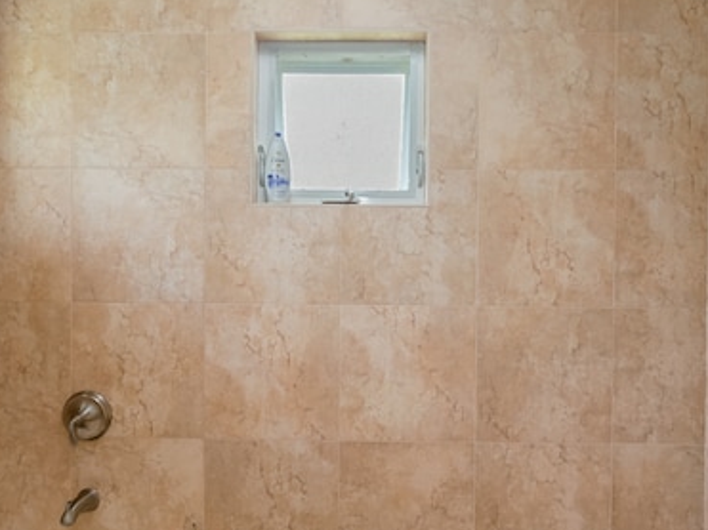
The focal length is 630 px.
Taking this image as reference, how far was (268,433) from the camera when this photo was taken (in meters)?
1.98

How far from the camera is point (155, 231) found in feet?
6.65

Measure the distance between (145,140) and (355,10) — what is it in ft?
2.60

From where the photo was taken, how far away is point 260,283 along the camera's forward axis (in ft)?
6.60

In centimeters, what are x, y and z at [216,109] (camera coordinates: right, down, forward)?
(-44, -50, 204)

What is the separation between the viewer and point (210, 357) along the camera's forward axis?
6.57 ft

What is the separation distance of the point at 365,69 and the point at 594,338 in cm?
120

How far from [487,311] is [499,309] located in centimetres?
4

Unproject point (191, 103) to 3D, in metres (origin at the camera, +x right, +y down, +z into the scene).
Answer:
(-0.52, -0.52, 2.04)

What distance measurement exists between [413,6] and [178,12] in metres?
0.75

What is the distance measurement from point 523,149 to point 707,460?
1.14m

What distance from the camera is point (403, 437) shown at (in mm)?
1971

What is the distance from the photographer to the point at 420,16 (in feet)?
6.69

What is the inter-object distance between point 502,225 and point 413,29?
2.27 ft

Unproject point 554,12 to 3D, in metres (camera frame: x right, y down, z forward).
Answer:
(0.64, -0.80, 2.03)

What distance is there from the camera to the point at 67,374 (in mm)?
2017

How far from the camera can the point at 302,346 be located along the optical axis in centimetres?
200

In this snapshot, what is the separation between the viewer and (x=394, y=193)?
2208mm
